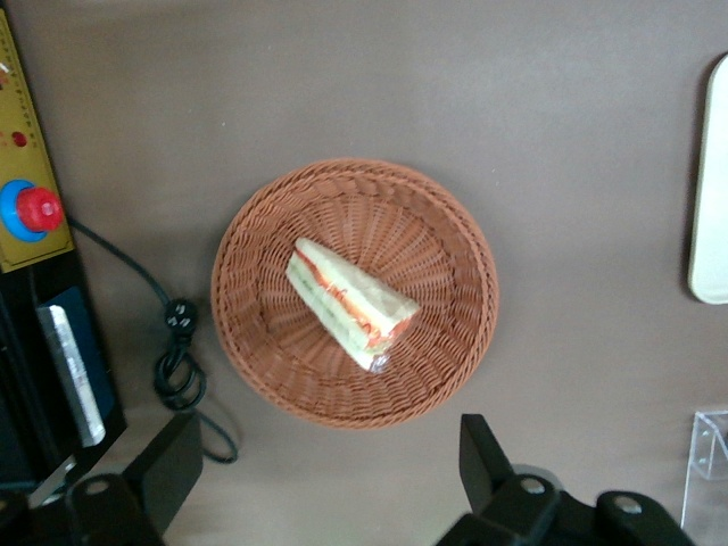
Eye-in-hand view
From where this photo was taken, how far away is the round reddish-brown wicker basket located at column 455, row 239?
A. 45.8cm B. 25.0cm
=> A
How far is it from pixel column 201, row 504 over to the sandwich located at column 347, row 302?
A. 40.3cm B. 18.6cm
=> A
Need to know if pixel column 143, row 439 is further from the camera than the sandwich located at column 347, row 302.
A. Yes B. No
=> A
